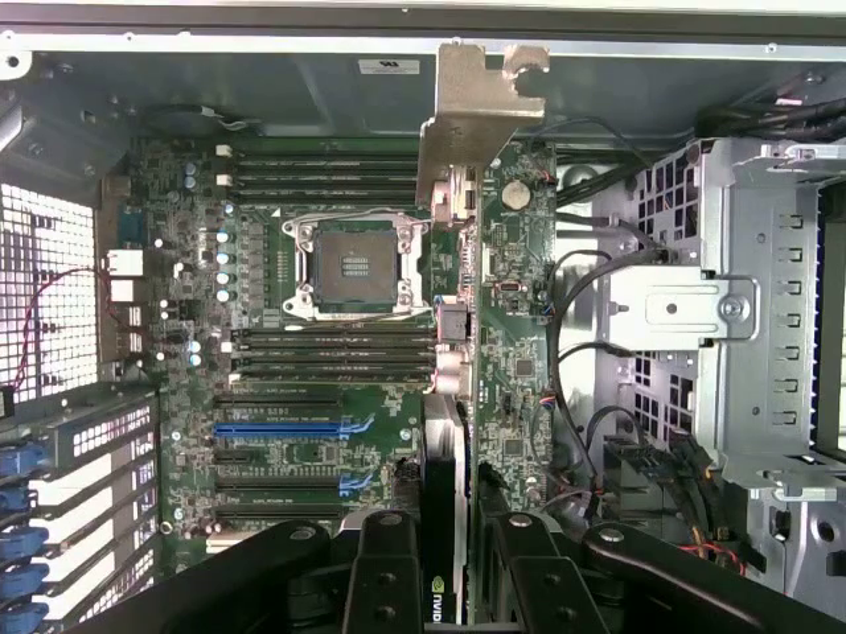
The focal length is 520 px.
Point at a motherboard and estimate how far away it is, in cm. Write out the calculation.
Pixel: (331, 266)
Endpoints: (145, 356), (545, 350)
Apparent size = sqrt((545 - 145)**2 + (356 - 350)**2) = 400 px
True size ~ 28.7 cm
Depth = focal length * true size / apparent size = 520 * 28.7 / 400 = 37.3 cm
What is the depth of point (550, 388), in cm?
37.7
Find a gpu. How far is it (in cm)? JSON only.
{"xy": [442, 509], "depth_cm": 12.9}
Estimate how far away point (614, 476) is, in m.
0.318
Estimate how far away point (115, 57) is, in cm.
22.7
